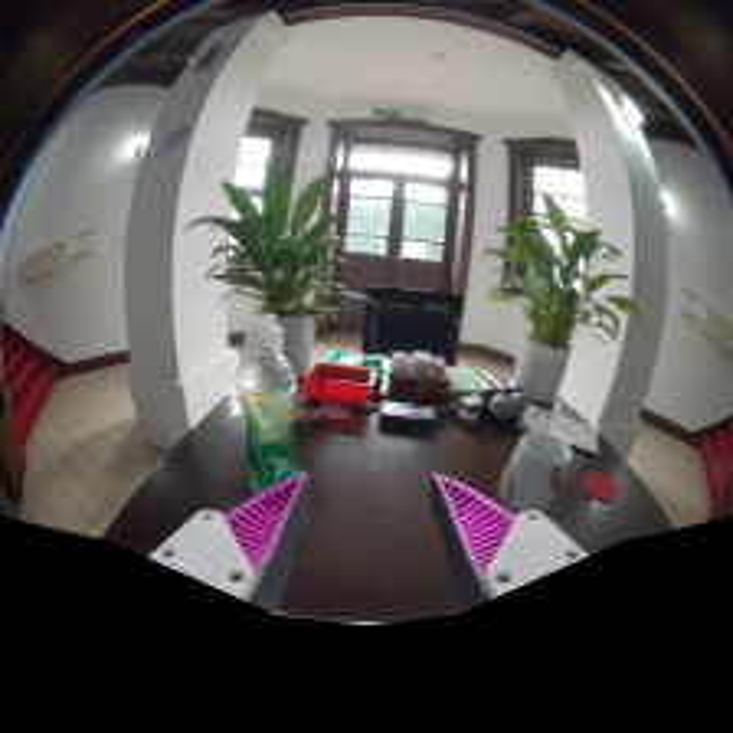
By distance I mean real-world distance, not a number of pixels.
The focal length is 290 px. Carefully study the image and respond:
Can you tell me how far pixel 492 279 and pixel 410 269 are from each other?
1100 mm

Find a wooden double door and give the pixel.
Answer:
(400, 214)

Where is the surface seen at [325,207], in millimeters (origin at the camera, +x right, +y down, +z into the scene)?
(-564, -2074, 3344)

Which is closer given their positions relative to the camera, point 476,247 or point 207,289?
point 207,289

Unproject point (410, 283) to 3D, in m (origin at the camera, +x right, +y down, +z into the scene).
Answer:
(0.570, -1.103, 3.721)

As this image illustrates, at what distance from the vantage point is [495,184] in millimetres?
2706

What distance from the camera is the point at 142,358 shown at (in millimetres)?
1247

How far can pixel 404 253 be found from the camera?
11.783 ft

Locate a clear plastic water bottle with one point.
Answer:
(266,400)

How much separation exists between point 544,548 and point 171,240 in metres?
1.513

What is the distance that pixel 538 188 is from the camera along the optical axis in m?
2.500

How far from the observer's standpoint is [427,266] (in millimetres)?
3600

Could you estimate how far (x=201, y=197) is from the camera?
42.94 inches

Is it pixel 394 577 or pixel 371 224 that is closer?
pixel 394 577

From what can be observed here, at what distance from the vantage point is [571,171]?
6.422 ft

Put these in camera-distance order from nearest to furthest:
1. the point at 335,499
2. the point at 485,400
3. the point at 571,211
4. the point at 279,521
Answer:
the point at 279,521
the point at 335,499
the point at 485,400
the point at 571,211

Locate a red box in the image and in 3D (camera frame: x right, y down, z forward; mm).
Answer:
(338, 391), at (-62, 54, 592)

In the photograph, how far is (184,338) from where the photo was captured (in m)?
1.282

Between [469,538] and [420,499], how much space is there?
317 mm

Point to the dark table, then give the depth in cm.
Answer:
(368, 492), 37.8 cm

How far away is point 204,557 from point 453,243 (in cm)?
389.0
